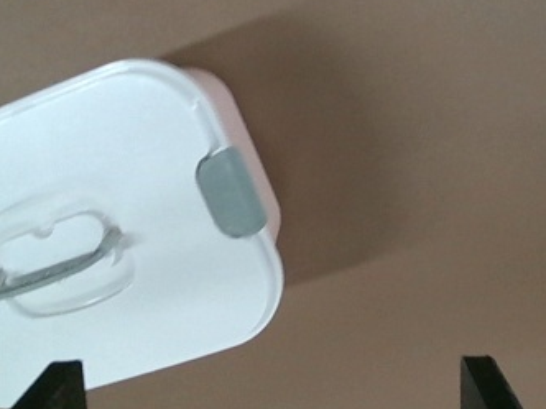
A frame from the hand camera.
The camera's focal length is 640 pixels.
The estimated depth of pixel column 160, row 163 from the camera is 476 mm.
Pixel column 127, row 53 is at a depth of 612 mm.
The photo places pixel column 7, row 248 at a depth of 526 mm.
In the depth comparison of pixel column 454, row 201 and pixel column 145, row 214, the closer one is pixel column 145, row 214.
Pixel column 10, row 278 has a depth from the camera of 534 mm.
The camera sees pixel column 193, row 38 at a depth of 594 mm.
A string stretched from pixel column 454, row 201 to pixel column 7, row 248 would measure 392 mm.
